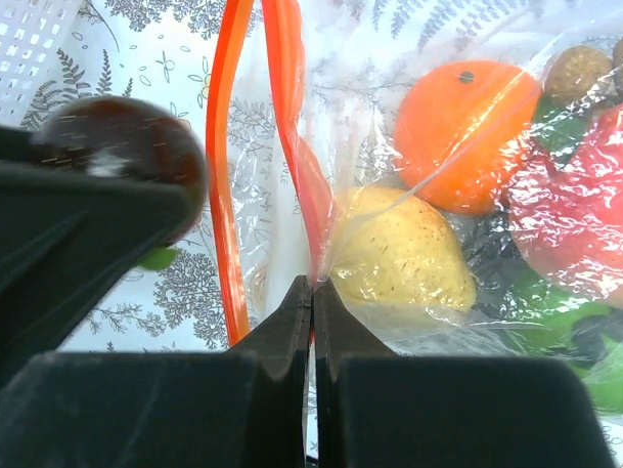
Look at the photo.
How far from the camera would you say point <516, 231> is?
Maybe 19.4 cm.

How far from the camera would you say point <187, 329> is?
Maybe 28.8 cm.

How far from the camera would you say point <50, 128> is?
Maybe 15.0 cm.

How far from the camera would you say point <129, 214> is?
Maybe 12.9 cm.

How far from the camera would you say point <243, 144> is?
Maybe 26.5 cm.

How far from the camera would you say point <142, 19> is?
Maybe 26.8 cm.

